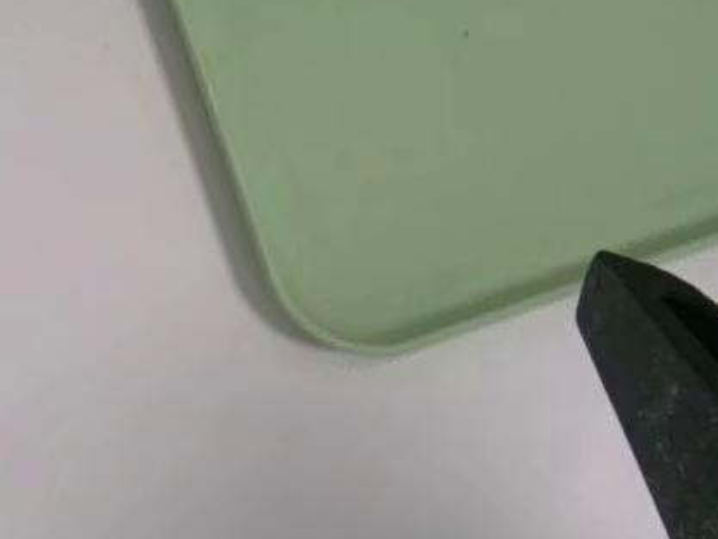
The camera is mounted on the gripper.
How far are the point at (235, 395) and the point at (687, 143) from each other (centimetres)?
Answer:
16.6 cm
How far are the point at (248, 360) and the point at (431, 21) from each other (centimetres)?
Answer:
12.1 cm
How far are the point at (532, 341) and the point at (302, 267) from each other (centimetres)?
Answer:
7.7 cm
